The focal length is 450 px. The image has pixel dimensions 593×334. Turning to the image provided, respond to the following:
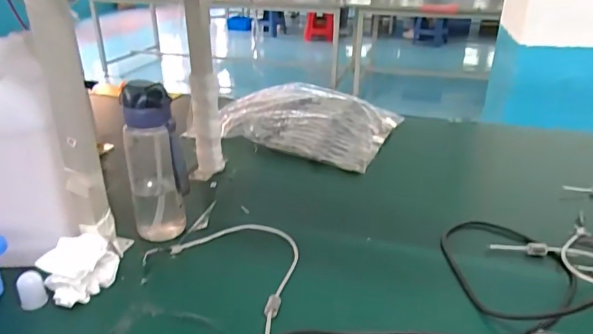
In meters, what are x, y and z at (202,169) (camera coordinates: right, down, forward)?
(-0.184, 0.006, 0.873)

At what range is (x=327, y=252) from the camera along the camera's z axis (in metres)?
0.670

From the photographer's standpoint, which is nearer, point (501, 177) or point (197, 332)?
point (197, 332)

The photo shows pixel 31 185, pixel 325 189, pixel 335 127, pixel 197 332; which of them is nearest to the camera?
pixel 197 332

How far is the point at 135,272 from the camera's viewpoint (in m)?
0.610

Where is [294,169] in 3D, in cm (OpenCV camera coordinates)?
(-0.5, 0.5, 91.7)

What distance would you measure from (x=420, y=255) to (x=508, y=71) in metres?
1.465

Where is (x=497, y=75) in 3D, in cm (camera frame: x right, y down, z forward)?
(86.7, -39.4, 193.0)

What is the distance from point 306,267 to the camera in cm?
64.5

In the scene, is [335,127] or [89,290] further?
[335,127]

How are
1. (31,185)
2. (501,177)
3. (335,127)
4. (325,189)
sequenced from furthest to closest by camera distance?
(501,177)
(335,127)
(325,189)
(31,185)

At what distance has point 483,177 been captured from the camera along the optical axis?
80.41 inches

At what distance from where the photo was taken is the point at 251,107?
116.6cm

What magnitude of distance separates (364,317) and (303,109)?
537 mm

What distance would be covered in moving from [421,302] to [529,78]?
1460 millimetres

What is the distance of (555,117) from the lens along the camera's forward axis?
1801 millimetres

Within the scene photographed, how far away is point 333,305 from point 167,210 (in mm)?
295

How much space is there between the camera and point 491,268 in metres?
0.641

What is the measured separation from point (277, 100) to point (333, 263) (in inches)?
24.78

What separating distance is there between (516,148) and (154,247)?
1.737 metres

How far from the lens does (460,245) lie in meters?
0.667

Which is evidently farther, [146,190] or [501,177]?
[501,177]

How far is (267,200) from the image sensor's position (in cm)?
79.2
